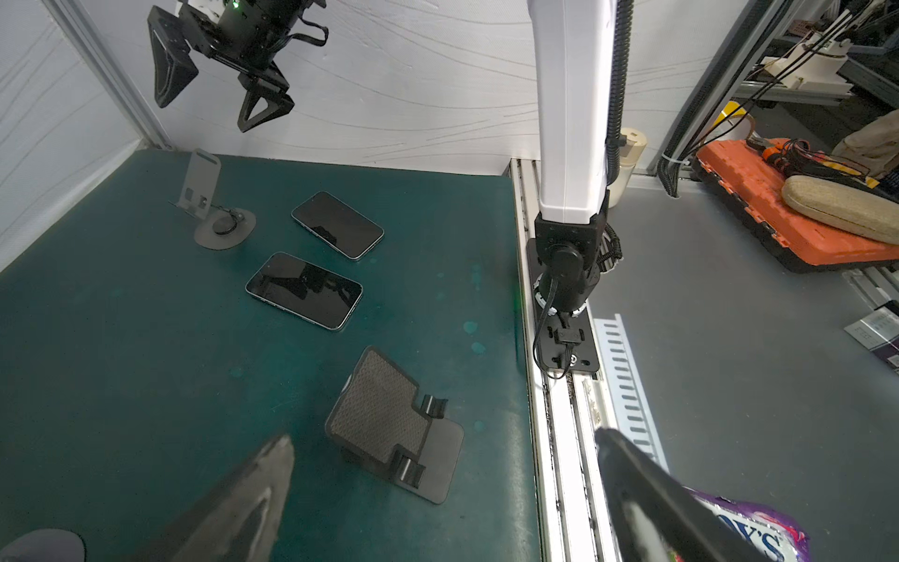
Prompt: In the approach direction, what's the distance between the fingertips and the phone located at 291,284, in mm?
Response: 310 millimetres

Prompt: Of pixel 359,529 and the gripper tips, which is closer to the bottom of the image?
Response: pixel 359,529

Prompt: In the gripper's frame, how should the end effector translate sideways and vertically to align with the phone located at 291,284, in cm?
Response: 20.6 centimetres to the left / 11.9 centimetres down

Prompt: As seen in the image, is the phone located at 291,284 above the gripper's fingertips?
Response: yes

